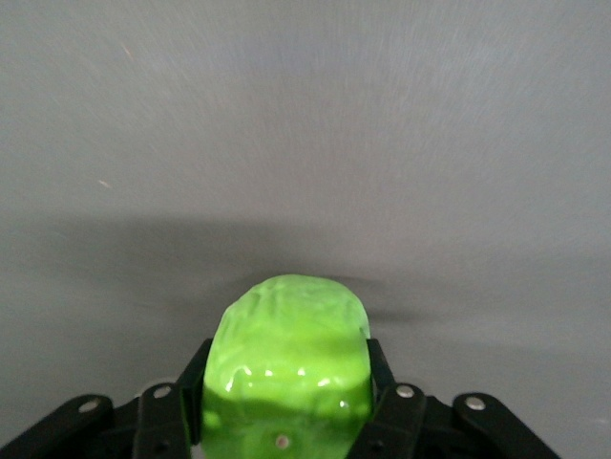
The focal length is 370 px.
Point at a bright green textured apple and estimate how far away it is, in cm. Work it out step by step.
Location: (287, 363)
Opposite edges: (205, 366), (370, 366)
Apparent size = 370 - 205 = 165 px
Real size ≈ 5.6 cm
Distance from the camera = focal length × real size / apparent size = 370 × 5.6 / 165 = 12.6 cm
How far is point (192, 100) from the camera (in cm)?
17.5
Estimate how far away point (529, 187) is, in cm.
17.9
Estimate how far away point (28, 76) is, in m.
0.17
